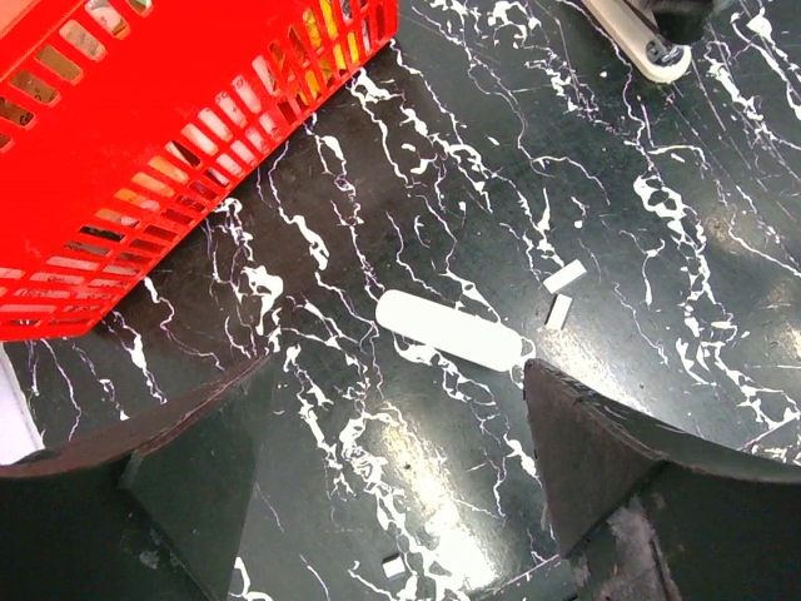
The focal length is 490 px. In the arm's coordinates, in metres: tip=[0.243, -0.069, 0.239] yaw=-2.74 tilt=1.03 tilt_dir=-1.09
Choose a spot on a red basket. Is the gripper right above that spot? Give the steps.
Red basket: pixel (143, 105)
Where the gripper would land: (440, 379)
Offset right in the image ≈ -0.158 m
Offset up in the image ≈ 0.148 m
Image right, in the arm's axes = (cos(yaw), sin(yaw)) = (cos(-2.74), sin(-2.74)) = (-0.920, -0.391)
Image up, in the arm's axes = (-sin(yaw), cos(yaw)) = (0.391, -0.920)
Move = offset right * image right + offset up * image up = -0.158 * (-0.920, -0.391) + 0.148 * (0.391, -0.920) = (0.203, -0.074) m
New position = tip + move = (0.243, -0.069) + (0.203, -0.074) = (0.446, -0.143) m
Length of the move = sqrt(0.203^2 + (-0.074)^2) = 0.216 m
Lined up (within 0.02 m)? 0.216 >= 0.02, so no
